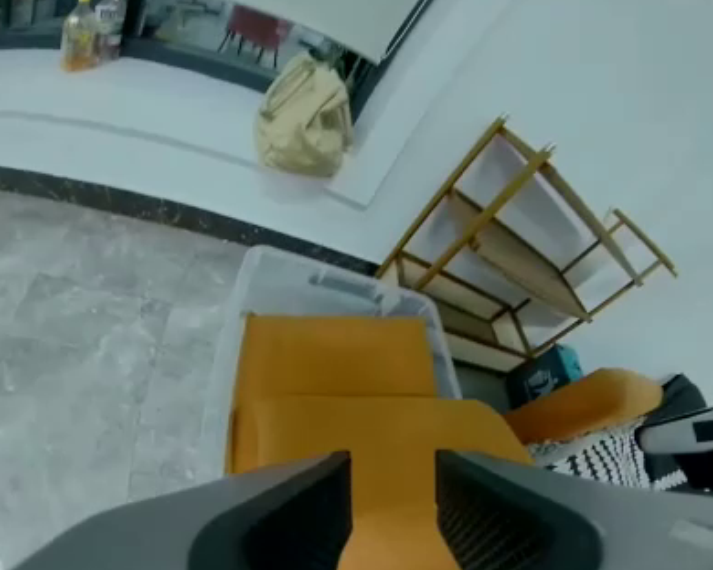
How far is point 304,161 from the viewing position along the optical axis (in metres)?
0.586

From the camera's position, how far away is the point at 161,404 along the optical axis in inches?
19.41

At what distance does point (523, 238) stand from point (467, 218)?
38.5cm

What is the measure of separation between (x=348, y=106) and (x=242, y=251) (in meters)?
0.509

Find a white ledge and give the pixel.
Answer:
[94,86]

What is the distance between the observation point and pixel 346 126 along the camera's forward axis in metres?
0.641

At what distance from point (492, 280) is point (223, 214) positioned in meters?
0.992

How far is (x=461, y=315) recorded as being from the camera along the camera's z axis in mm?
1110

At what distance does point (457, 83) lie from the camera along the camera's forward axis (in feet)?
1.825

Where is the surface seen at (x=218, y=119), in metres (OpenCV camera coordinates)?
(-0.337, -0.401, 0.608)

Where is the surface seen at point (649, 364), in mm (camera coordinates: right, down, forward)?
(1037, 252, 624)

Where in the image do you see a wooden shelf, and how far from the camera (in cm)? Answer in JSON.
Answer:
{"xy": [523, 243], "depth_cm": 87.6}

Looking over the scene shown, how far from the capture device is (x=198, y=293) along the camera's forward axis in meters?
0.696

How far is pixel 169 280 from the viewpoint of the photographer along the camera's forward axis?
681 millimetres

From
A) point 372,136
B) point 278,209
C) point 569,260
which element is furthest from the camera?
point 569,260

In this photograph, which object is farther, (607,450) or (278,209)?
(278,209)

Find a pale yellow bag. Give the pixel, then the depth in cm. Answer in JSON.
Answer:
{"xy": [304, 114], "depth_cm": 51.5}

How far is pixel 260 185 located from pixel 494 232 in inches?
26.62

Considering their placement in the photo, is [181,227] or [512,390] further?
[512,390]

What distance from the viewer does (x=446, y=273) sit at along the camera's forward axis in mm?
1006
